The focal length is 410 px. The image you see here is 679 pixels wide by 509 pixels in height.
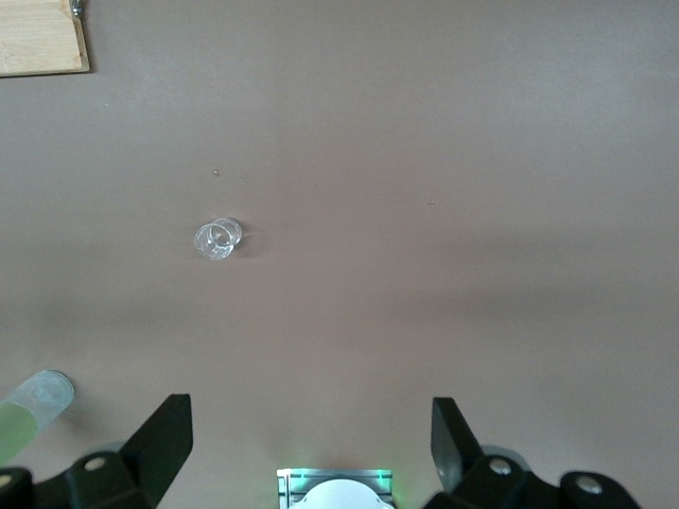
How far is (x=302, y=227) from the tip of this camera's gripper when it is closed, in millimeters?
437

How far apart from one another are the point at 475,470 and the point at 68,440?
810mm

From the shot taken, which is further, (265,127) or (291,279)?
(291,279)

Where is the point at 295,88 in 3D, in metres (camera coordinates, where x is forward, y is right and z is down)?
(0.536, -0.061, -0.220)

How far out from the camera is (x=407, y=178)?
22.34 inches

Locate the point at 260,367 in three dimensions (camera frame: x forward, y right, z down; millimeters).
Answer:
(648, -129, 176)

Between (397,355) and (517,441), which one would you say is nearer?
(397,355)

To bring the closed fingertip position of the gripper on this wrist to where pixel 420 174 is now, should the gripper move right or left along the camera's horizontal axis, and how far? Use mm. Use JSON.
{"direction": "right", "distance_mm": 119}

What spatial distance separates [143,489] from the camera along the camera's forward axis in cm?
11.6

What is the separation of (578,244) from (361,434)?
1.480 ft

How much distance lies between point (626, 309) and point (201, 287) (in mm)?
643

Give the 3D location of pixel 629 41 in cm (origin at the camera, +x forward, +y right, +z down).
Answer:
(51.8, 36.6, -27.3)

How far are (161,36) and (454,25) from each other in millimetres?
372

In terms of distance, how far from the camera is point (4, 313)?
2.054ft

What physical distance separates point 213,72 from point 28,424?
0.55 meters

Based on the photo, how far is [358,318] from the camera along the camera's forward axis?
0.62 meters

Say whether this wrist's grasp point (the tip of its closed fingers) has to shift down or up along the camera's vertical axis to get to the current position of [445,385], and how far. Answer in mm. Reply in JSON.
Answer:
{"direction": "down", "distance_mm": 147}

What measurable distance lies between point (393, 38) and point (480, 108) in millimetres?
145

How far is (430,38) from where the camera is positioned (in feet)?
1.70

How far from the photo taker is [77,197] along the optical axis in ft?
1.89

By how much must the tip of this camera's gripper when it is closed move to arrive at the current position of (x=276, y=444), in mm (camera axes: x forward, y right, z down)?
(525, -100, 258)

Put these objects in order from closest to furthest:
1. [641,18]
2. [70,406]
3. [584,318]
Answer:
[641,18]
[584,318]
[70,406]

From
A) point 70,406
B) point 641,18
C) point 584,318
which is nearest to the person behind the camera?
point 641,18

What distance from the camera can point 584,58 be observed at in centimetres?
52.4

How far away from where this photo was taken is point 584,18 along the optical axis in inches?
20.13

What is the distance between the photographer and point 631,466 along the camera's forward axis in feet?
2.28

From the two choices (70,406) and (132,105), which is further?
(70,406)
